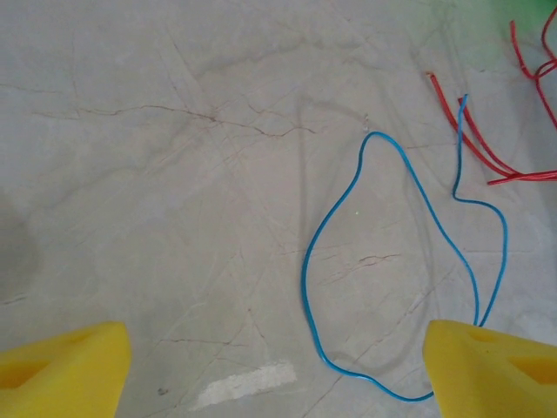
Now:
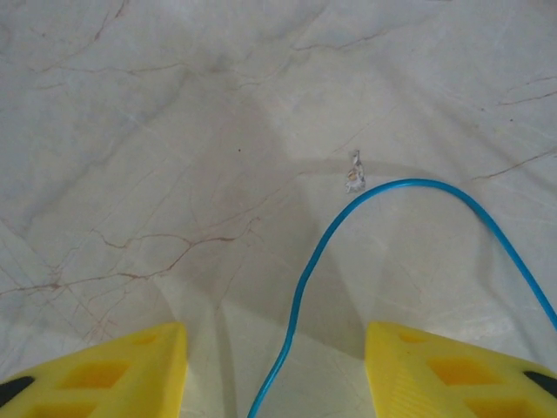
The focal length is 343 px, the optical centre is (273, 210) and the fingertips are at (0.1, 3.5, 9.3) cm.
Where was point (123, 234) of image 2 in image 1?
[260, 105]
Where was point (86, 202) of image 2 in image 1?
[242, 78]
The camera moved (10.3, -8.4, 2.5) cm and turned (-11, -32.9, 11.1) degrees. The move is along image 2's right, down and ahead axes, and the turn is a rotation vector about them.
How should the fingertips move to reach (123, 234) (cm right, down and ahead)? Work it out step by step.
In image 1: (260, 105)
Lens distortion: small
Corrected for the turn = (260, 105) rotated by (11, 32.9, -11.1) degrees = (450, -13)
Disparity in x = 450 − 123 = 327 px
Pixels from centre = 450 − 273 = 177 px
Depth = (focal length × move right − pixels from centre × move ahead) ÷ disparity = (343 × 10.3 − 177 × 2.5) ÷ 327 = (3532.9 − 442.5) ÷ 327 = 3090.4 ÷ 327 = 9.5 cm
Right of the camera = (x − centre x) × depth ÷ focal length = (123 − 273) × 9.5 ÷ 343 = -4.2 cm
Down from the camera = (y − centre y) × depth ÷ focal length = (234 − 210) × 9.5 ÷ 343 = 0.7 cm
From the fingertips = (right, down, depth) − fingertips = (-4.2, 0.7, 9.5) − (0.1, 3.5, 9.3) = (-4.3, -2.8, 0.2) cm
Between the fingers? no
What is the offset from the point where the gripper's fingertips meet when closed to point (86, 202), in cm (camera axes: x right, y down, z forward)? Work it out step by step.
In image 1: (242, 78)
Lens distortion: small
Corrected for the turn = (242, 78) rotated by (11, 32.9, -11.1) degrees = (420, -36)
Disparity in x = 420 − 86 = 334 px
Pixels from centre = 420 − 273 = 147 px
Depth = (focal length × move right − pixels from centre × move ahead) ÷ disparity = (343 × 10.3 − 147 × 2.5) ÷ 334 = (3532.9 − 367.5) ÷ 334 = 3165.4 ÷ 334 = 9.5 cm
Right of the camera = (x − centre x) × depth ÷ focal length = (86 − 273) × 9.5 ÷ 343 = -5.2 cm
Down from the camera = (y − centre y) × depth ÷ focal length = (202 − 210) × 9.5 ÷ 343 = -0.2 cm
From the fingertips = (right, down, depth) − fingertips = (-5.2, -0.2, 9.5) − (0.1, 3.5, 9.3) = (-5.3, -3.7, 0.2) cm
Between the fingers? no
